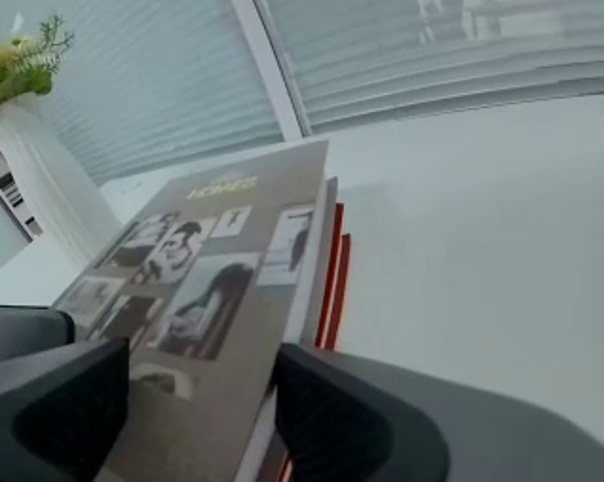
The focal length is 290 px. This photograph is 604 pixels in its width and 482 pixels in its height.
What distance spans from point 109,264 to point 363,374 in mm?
139

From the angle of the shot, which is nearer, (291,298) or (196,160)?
(291,298)

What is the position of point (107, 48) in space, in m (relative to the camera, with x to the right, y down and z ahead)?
(-0.375, -0.402, 0.414)

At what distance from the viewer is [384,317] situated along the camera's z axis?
7.88 inches

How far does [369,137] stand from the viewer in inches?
15.90

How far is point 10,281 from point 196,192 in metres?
0.531

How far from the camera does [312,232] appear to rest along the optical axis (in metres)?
0.132

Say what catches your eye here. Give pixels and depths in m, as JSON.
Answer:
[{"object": "brown book", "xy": [200, 278], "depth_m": 0.120}]

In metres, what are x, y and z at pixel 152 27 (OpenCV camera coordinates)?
(-0.244, -0.391, 0.384)

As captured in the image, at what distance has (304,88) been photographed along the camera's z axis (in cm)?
43.4

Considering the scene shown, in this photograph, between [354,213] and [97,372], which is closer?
[97,372]

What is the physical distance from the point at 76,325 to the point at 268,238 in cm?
11.8

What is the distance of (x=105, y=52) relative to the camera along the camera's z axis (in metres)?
0.420

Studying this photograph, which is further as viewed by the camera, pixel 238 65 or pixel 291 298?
pixel 238 65

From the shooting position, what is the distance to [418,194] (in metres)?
0.286

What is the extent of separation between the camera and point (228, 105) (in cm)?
47.5

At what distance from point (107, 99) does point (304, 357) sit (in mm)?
696

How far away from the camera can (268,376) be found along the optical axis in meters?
0.091
